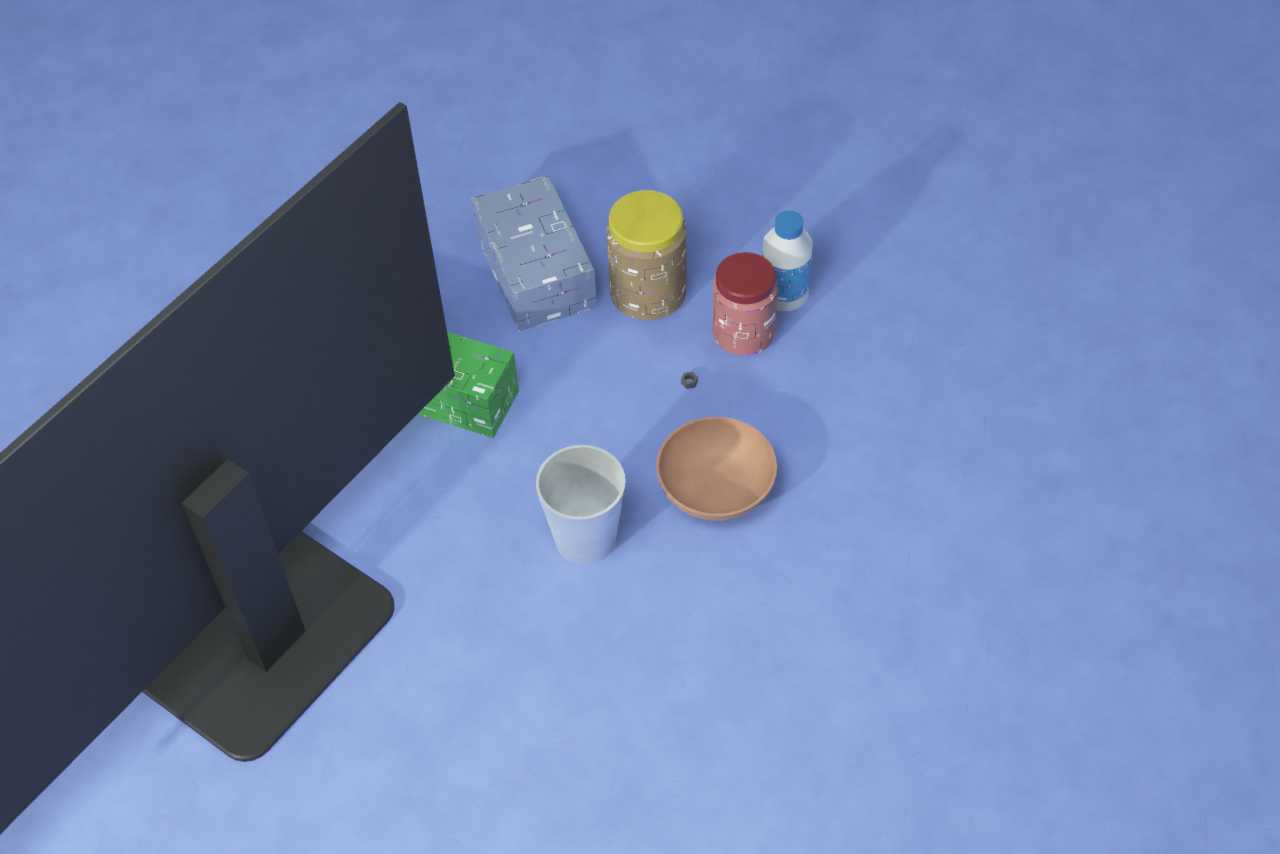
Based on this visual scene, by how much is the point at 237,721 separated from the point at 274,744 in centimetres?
4.2

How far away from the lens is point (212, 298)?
1.386 m

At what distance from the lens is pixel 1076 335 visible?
1.921m

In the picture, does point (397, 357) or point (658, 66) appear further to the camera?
point (658, 66)

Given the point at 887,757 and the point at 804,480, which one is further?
the point at 804,480

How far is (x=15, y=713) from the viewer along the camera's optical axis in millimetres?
1437

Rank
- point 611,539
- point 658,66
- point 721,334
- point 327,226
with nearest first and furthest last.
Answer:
point 327,226
point 611,539
point 721,334
point 658,66

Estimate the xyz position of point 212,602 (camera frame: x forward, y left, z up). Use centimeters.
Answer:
(160.5, 38.5, -15.8)

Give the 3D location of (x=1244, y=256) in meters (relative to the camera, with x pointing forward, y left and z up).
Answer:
(1.980, -0.671, 0.189)

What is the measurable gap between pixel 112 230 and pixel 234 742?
0.688 metres

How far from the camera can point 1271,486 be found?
1801 millimetres

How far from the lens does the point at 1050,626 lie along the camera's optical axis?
1.714 meters

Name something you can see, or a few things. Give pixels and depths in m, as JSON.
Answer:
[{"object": "box", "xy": [534, 253], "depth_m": 1.921}, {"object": "monitor", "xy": [220, 481], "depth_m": 1.496}]

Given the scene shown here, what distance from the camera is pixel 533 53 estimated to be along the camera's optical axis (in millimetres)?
2199

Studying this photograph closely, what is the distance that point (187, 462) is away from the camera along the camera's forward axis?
57.71 inches

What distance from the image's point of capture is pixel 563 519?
1.684 meters

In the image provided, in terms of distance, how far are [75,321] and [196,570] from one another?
1.741 feet

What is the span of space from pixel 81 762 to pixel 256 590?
0.244 meters
